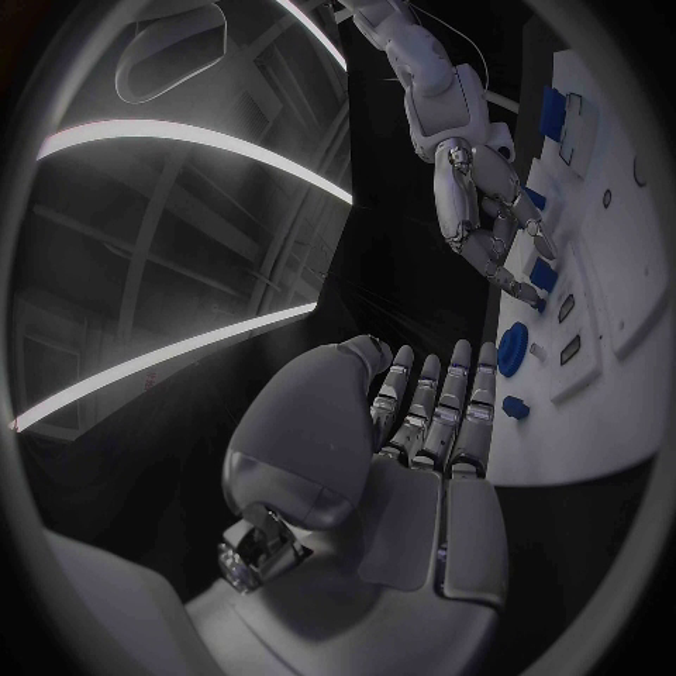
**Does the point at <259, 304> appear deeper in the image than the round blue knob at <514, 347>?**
Yes.

